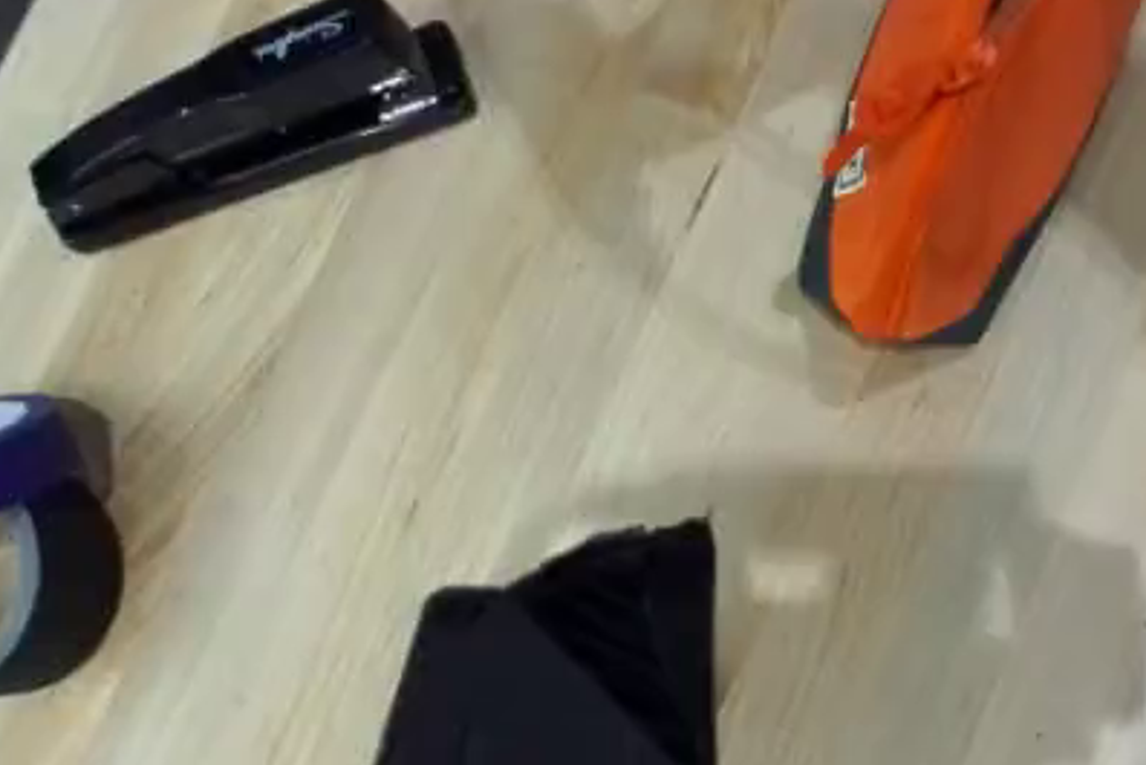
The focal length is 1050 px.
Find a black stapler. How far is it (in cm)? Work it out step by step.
Pixel: (336, 82)
Opposite edges: (35, 187), (451, 39)
Apparent size = sqrt((451 - 35)**2 + (187 - 39)**2) = 442 px
Physical size ~ 17.5 cm
Depth = focal length * physical size / apparent size = 1050 * 17.5 / 442 = 41.6 cm
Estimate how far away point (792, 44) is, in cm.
43.6
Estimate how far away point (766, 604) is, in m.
0.410
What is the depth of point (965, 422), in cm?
41.2
